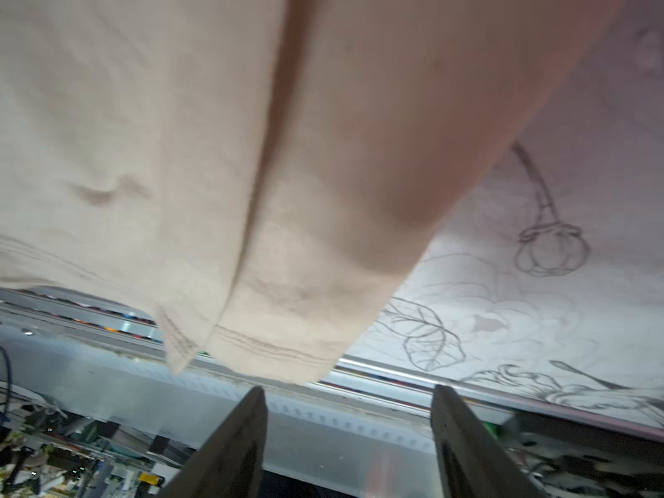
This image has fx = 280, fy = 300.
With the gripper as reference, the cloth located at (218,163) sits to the left.
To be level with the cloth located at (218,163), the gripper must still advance 16mm.
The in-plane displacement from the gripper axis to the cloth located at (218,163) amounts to 38mm left and 72mm up.
